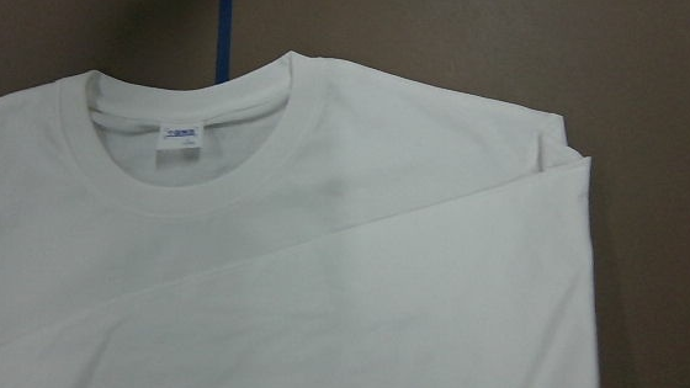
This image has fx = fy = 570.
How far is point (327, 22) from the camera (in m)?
0.448
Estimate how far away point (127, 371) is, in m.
0.362
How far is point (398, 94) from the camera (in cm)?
42.7
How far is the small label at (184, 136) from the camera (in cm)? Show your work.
True size ≈ 3.1 cm
Edges: (159, 136), (201, 136)
Size in the image = 201 − 159 = 42 px
Depth = focal length × true size / size in the image = 570 × 3.1 / 42 = 42.1 cm
